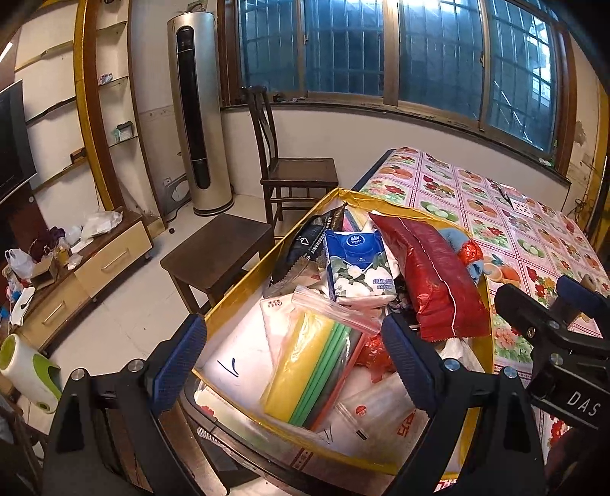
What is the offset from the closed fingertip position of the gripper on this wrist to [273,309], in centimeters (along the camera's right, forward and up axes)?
(-1.7, 6.8, -1.6)

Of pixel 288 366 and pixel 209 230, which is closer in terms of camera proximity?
pixel 288 366

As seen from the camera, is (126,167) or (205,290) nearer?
(205,290)

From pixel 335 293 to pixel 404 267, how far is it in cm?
6.8

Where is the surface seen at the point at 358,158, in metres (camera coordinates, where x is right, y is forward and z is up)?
(0.438, 1.448, 0.612)

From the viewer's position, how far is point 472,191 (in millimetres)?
505

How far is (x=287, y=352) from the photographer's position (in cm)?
14.7

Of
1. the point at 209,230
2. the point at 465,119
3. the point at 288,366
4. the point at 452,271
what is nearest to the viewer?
the point at 288,366

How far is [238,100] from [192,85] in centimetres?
53.1

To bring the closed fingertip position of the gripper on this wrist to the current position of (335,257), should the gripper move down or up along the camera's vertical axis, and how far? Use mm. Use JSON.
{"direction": "up", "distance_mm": 28}

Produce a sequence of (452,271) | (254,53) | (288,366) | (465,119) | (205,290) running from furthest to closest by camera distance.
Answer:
(254,53), (465,119), (205,290), (452,271), (288,366)

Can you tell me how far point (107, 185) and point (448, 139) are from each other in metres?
2.299

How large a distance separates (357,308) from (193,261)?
26.86 inches

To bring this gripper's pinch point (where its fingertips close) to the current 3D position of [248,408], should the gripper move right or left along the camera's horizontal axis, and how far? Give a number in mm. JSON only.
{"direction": "left", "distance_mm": 34}

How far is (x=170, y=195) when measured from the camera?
1.875 metres

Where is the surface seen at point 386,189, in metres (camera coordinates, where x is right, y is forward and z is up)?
(0.189, 0.441, 0.123)

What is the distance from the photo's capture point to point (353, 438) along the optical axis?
0.416ft

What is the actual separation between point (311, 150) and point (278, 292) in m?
1.564

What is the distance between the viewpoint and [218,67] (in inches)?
56.14

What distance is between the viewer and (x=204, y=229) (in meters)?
0.883

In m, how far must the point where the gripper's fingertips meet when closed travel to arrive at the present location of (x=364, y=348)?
0.067

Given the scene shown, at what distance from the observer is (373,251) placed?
0.665 ft

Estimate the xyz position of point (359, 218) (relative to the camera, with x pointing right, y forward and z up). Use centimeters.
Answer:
(9.4, 32.3, 4.6)

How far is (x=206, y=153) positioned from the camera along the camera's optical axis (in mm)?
1633

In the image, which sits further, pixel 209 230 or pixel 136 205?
pixel 136 205

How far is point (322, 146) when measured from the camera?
152.6cm

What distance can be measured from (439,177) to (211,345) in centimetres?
64.9
